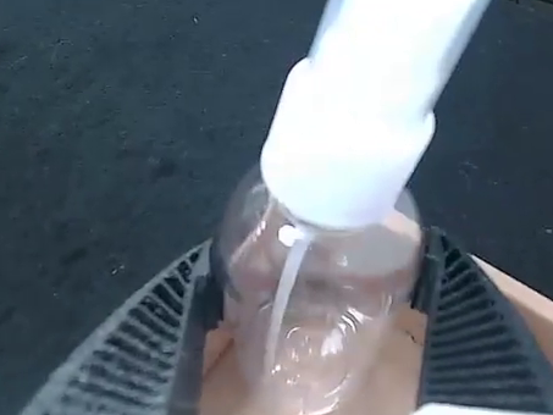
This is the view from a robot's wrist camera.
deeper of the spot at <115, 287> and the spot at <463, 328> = The spot at <115, 287>
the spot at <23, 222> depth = 8in
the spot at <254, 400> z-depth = 7in
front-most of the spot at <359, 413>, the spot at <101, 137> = The spot at <359, 413>
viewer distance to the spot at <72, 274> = 8in
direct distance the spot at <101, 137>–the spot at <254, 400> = 5in
